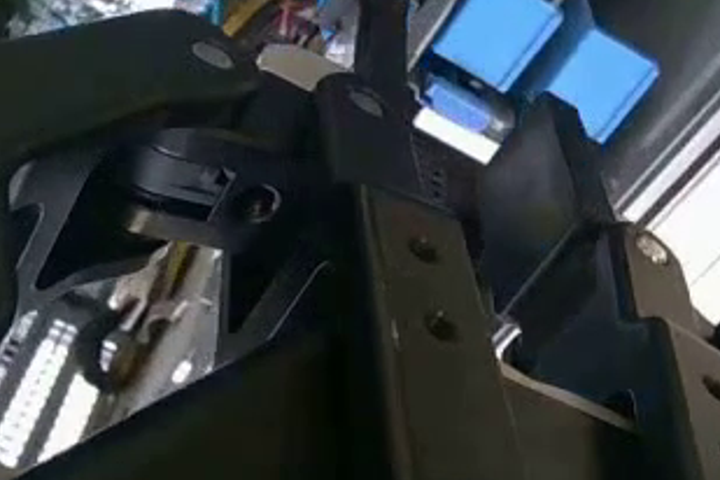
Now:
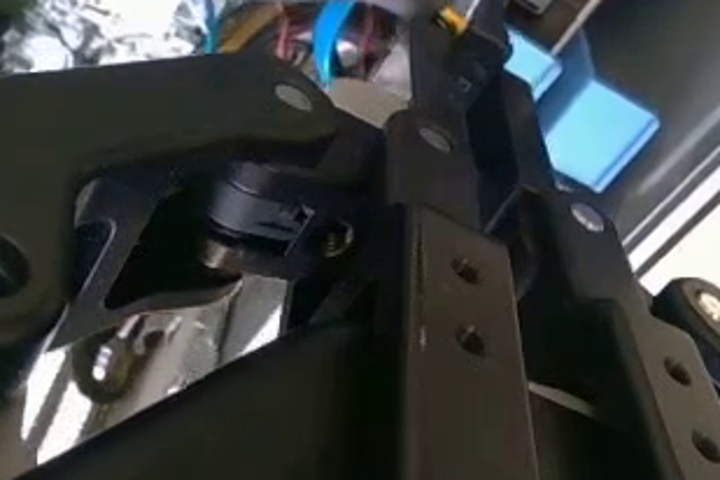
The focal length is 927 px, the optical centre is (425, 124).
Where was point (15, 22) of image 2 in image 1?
[19, 11]
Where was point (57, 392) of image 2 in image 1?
[61, 387]
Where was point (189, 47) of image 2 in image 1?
hidden
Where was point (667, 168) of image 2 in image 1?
[668, 121]
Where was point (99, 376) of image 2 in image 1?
[103, 368]
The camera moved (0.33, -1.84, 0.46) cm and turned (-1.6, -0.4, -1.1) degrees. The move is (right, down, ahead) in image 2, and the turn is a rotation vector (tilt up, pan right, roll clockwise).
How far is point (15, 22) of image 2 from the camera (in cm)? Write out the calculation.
In image 1: (19, 11)
Lens distortion: small
Without the rotation = (19, 11) rotated by (1.6, 0.4, 1.1) degrees = (28, -23)
Shift in y = -23 - 22 = -45 px
Pixels from centre = -23 - 124 = -147 px
Depth = (focal length · move down - pixels from centre · move ahead) / shift = (927 · (-1.84) - (-147) · 0.46) / (-45) = (-1705.68 - (-67.62)) / (-45) = -1638.06 / (-45) = 36.4 cm
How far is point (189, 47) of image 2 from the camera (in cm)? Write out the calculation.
In image 1: hidden, so can't triangulate
Depth by eye ≈ 36.9 cm
